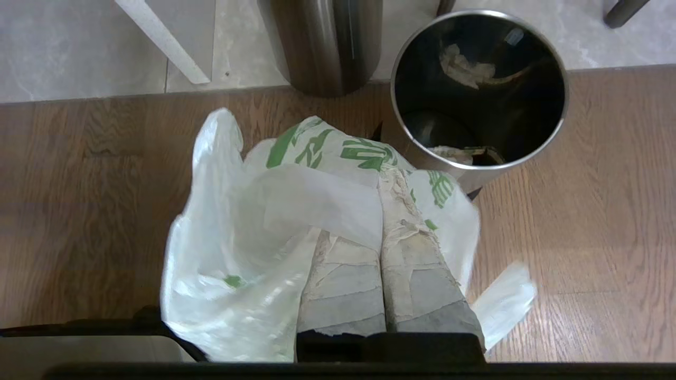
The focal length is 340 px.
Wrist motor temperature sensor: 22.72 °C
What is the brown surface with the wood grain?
It is a wood-look floor.
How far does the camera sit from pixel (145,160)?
about 70.1 cm
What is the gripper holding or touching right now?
The gripper is touching a white plastic bag with green printing on it.
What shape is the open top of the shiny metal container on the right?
Its open top is round.
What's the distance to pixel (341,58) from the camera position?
about 59.3 cm
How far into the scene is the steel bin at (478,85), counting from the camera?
about 50.4 cm
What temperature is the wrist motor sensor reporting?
The wrist motor sensor is reporting 22.72 °C.
